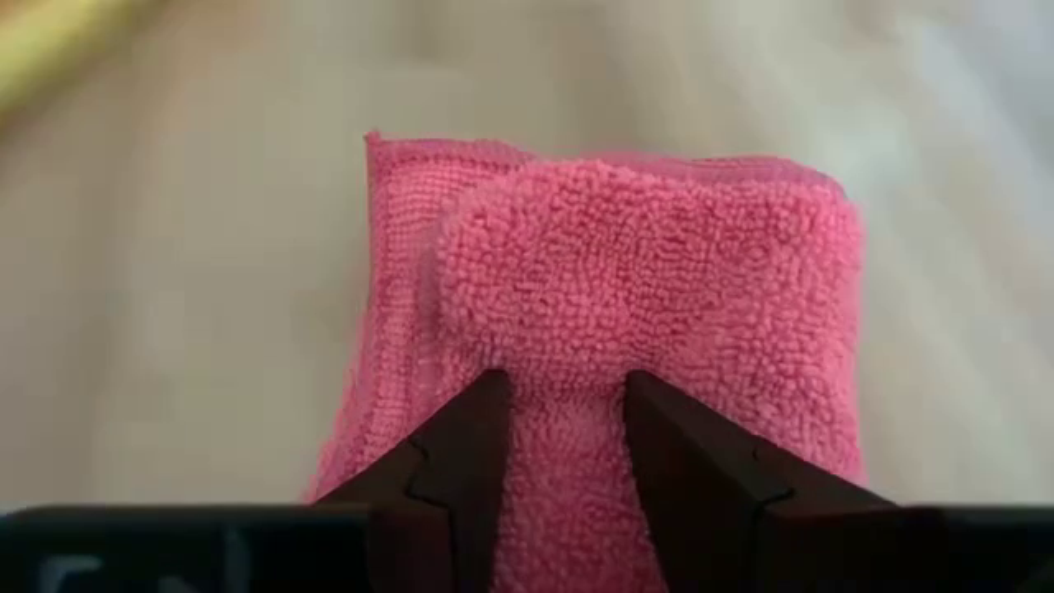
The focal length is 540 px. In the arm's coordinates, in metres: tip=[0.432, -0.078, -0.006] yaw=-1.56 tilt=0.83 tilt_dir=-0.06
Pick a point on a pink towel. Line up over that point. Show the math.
Pink towel: pixel (659, 280)
Spot straight below the gripper: (578, 389)
Error right in the image ≈ 0.015 m
Error up in the image ≈ 0.020 m
Image right, in the arm's axes = (cos(yaw), sin(yaw)) = (cos(-1.56), sin(-1.56)) = (0.011, -1.000)
Image up, in the arm's axes = (-sin(yaw), cos(yaw)) = (1.000, 0.011)
Move = error right * image right + error up * image up = 0.015 * (0.011, -1.000) + 0.020 * (1.000, 0.011) = (0.020, -0.015) m
Target = tip + move = (0.432, -0.078) + (0.020, -0.015) = (0.452, -0.093) m
Distance to move = sqrt(0.020^2 + (-0.015)^2) = 0.025 m
Lined up before moving (within 0.02 m)? 0.025 >= 0.02, so no
